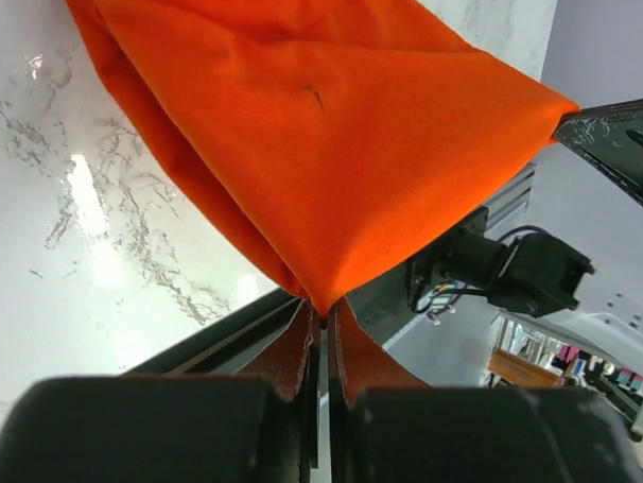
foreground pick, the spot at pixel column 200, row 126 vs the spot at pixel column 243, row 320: the spot at pixel column 200, row 126
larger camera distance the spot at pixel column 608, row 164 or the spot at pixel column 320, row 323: the spot at pixel column 608, row 164
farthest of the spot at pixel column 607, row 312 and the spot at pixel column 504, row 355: the spot at pixel column 504, row 355
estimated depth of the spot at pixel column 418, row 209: 0.16 meters
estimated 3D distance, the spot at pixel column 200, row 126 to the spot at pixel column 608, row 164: 0.22 meters
